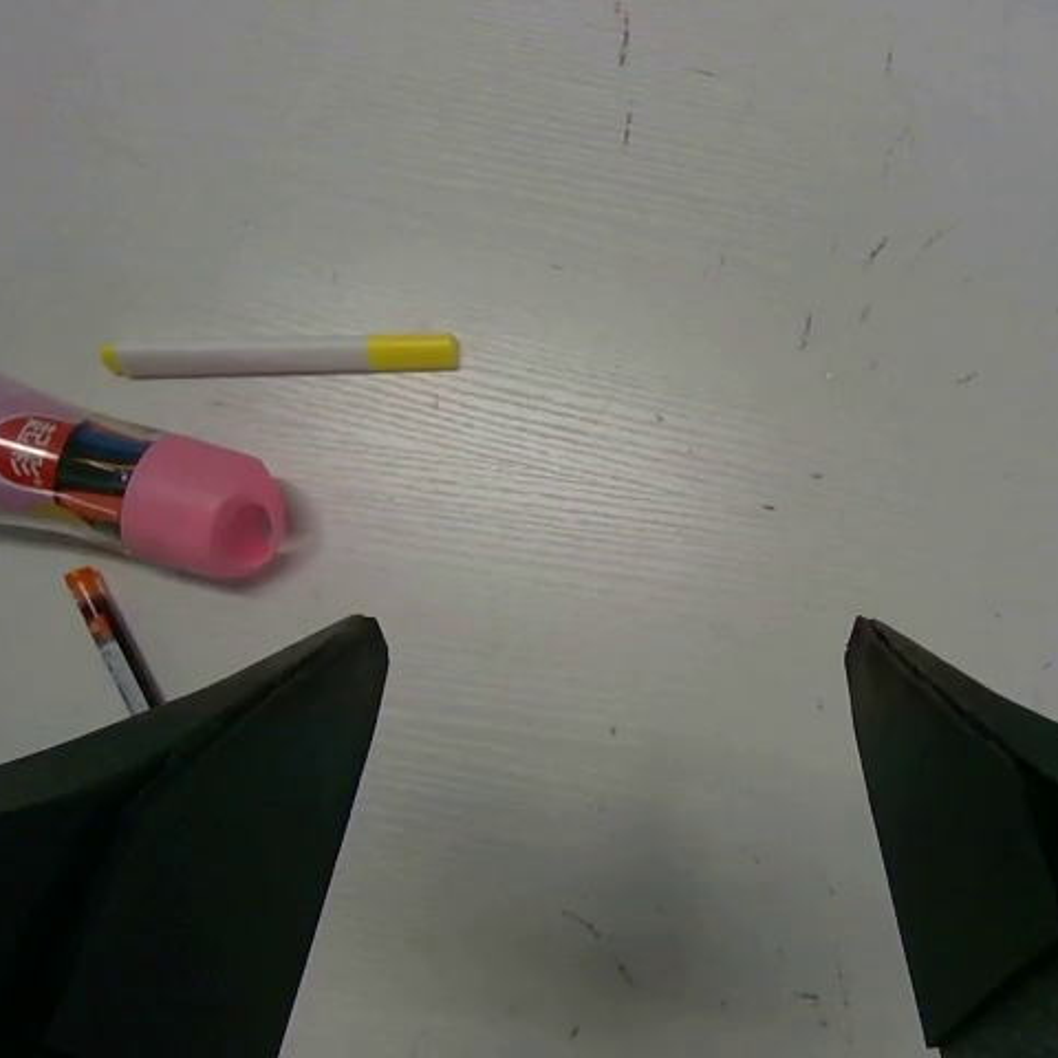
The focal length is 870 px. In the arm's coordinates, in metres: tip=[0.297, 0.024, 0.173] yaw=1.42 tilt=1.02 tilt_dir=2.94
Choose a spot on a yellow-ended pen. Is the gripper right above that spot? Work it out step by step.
Yellow-ended pen: at (358, 353)
Spot straight below the gripper: (600, 646)
Gap right in the picture ≈ -0.088 m
Gap up in the picture ≈ 0.103 m
Picture right, in the arm's axes = (cos(yaw), sin(yaw)) = (cos(1.42), sin(1.42)) = (0.150, 0.989)
Picture up, in the arm's axes = (-sin(yaw), cos(yaw)) = (-0.989, 0.150)
Move = gap right × picture right + gap up × picture up = -0.088 × (0.150, 0.989) + 0.103 × (-0.989, 0.150) = (-0.115, -0.072) m
New position = tip + move = (0.297, 0.024) + (-0.115, -0.072) = (0.182, -0.048) m
Length of the move = √((-0.115)² + (-0.072)²) = 0.136 m
Lined up (within 0.02 m)? 0.136 ≥ 0.02, so no
